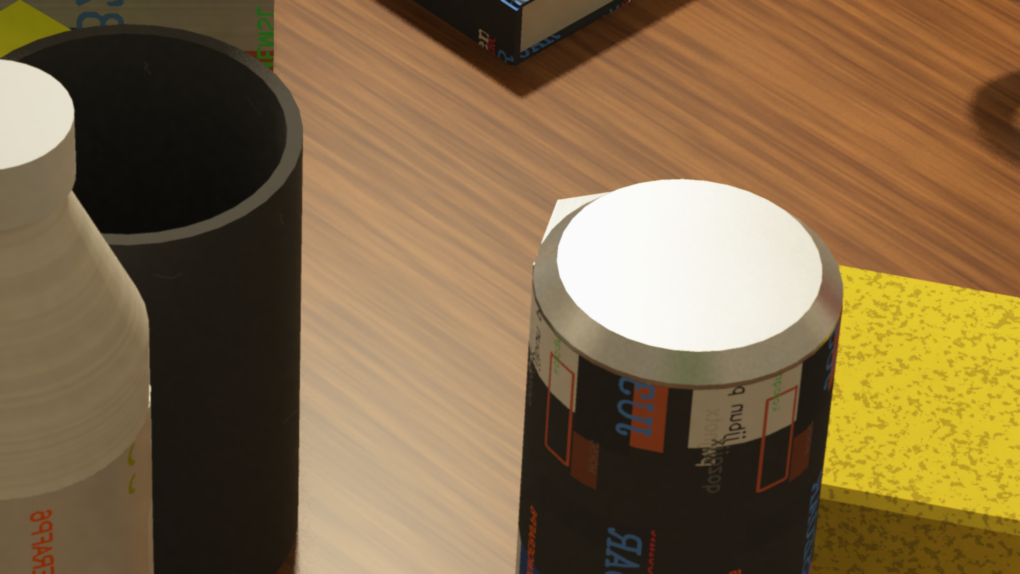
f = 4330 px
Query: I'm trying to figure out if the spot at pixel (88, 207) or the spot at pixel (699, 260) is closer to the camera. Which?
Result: The spot at pixel (699, 260).
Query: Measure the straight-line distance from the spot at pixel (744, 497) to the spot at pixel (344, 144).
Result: 25.4cm.
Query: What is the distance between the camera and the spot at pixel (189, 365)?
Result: 80.9cm.
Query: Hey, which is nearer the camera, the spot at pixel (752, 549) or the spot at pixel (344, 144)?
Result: The spot at pixel (752, 549).
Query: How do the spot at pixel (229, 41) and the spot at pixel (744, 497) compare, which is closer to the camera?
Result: The spot at pixel (744, 497).
